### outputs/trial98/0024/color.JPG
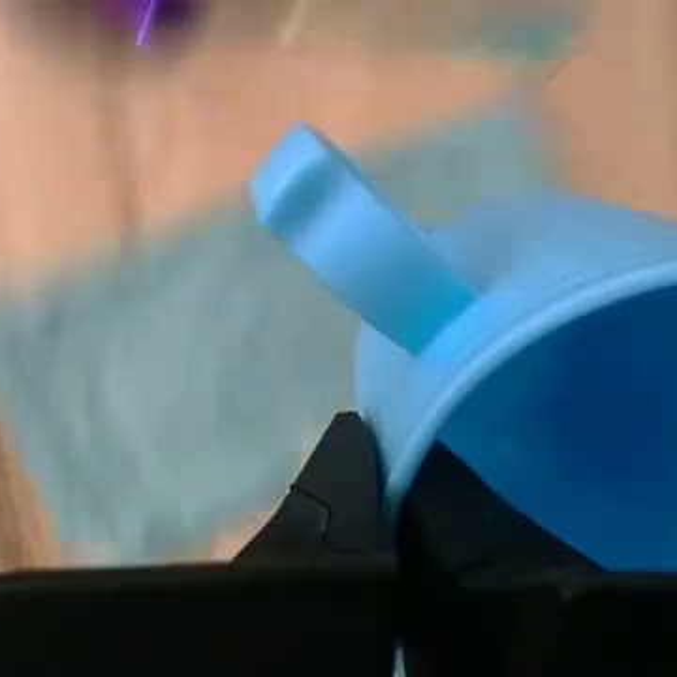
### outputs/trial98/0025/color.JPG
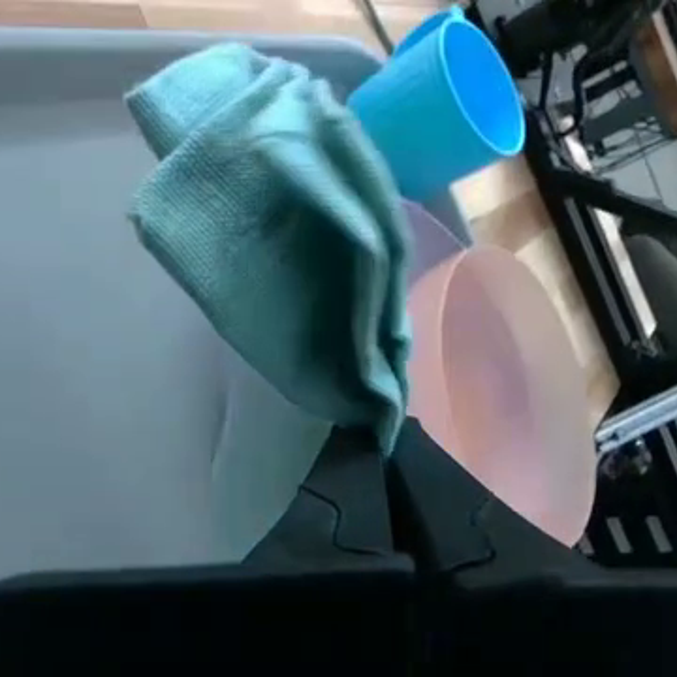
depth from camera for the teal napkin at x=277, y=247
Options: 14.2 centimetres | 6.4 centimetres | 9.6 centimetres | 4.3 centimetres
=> 9.6 centimetres
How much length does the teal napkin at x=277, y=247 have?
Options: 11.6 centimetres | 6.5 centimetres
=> 6.5 centimetres
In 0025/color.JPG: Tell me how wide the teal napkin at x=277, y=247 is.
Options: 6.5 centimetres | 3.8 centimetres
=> 3.8 centimetres
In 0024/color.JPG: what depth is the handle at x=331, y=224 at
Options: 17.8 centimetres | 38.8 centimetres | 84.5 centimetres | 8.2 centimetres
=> 8.2 centimetres
